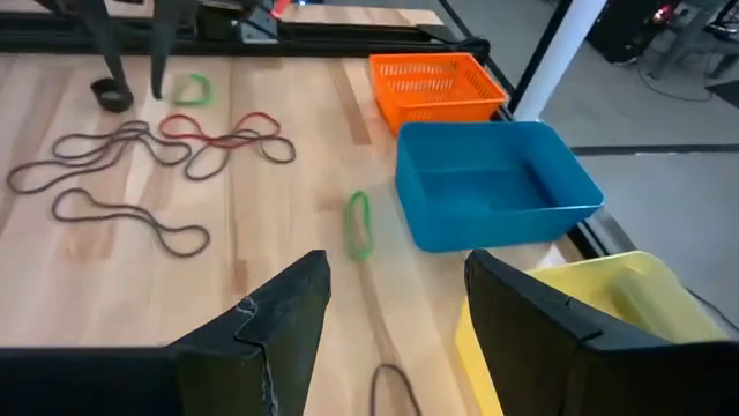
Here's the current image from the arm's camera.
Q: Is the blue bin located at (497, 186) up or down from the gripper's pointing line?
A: In the tool frame, the vertical direction toward the blue bin located at (497, 186) is down.
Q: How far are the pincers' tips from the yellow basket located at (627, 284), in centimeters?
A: It's 32.5 cm.
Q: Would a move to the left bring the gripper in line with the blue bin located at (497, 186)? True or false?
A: false
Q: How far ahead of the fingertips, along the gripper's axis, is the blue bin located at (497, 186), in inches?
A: The blue bin located at (497, 186) is 12.8 in ahead.
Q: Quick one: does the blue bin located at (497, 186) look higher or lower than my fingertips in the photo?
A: The blue bin located at (497, 186) is higher in the photo.
